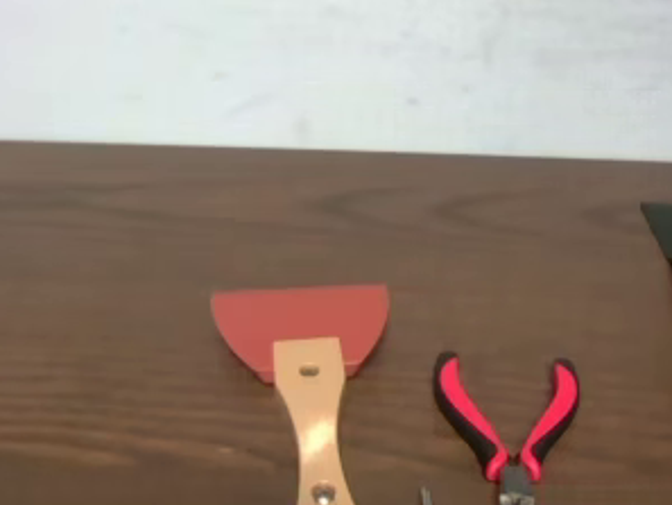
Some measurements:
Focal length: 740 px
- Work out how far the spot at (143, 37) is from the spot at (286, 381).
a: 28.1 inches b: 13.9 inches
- b
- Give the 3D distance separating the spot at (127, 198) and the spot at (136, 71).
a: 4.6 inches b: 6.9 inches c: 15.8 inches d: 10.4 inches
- a
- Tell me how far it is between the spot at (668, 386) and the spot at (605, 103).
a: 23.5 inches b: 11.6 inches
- b
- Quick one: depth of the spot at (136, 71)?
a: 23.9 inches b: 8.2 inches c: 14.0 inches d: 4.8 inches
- a
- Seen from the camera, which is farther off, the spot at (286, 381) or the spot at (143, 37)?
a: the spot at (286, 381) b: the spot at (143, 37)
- b
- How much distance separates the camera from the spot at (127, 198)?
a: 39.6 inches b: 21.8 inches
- b
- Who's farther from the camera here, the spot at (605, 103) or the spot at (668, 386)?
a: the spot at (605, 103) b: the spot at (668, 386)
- a
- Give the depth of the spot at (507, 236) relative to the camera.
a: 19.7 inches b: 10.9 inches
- a
